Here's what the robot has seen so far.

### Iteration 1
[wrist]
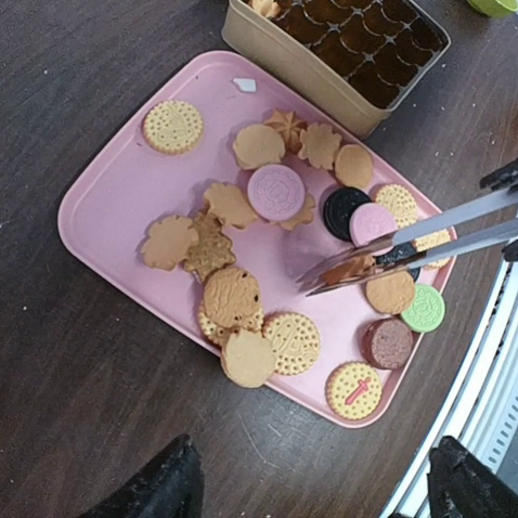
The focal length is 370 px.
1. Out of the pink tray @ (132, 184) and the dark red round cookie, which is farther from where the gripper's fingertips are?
The pink tray.

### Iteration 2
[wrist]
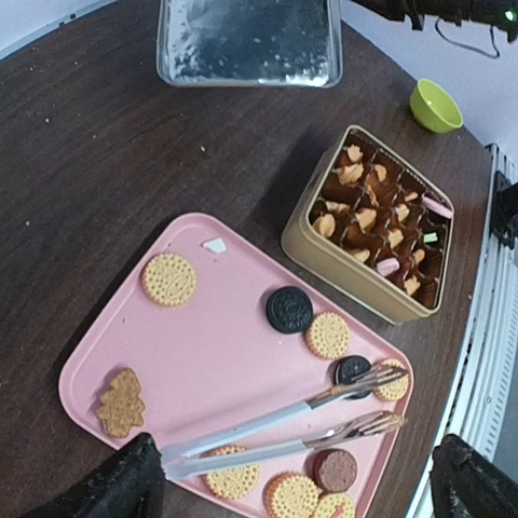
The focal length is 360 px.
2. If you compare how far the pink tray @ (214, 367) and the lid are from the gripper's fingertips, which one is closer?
The pink tray.
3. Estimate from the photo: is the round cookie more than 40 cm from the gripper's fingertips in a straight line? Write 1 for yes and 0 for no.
0
